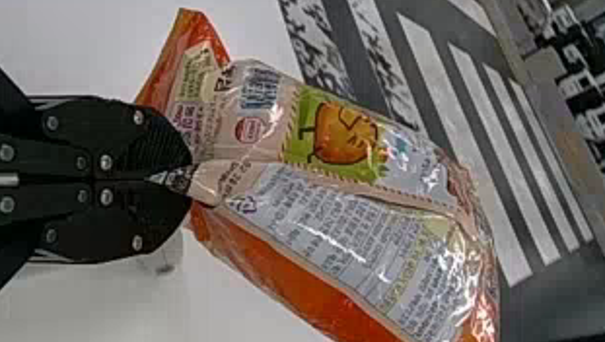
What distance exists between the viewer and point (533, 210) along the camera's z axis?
12.468ft

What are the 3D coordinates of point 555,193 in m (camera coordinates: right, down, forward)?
(2.896, 0.256, 4.682)

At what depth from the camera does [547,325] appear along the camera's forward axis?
9.596 ft

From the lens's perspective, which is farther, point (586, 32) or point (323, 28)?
point (586, 32)

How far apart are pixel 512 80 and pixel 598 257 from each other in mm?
2461

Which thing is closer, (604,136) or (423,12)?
(423,12)

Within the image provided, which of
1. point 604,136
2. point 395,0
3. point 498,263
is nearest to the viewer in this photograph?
point 498,263

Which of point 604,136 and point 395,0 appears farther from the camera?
point 604,136

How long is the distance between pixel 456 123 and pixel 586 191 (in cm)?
389.8

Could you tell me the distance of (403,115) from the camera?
8.762ft

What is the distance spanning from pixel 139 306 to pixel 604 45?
33.714 ft

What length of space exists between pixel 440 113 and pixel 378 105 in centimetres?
90.4

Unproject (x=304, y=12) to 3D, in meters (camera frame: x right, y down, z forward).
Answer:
(0.013, -0.870, 2.326)

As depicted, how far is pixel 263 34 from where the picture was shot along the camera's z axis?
2.048 feet

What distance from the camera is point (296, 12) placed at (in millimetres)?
2268

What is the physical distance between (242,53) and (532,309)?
302.3cm

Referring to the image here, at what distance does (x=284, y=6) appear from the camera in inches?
86.88

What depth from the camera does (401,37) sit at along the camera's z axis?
127.18 inches

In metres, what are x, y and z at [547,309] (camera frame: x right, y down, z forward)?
(1.832, 1.041, 3.043)

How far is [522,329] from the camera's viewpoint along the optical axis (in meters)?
2.603

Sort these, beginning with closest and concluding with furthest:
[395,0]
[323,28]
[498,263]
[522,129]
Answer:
[323,28] → [498,263] → [395,0] → [522,129]

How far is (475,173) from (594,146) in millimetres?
6529

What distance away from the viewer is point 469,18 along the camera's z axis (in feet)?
17.127
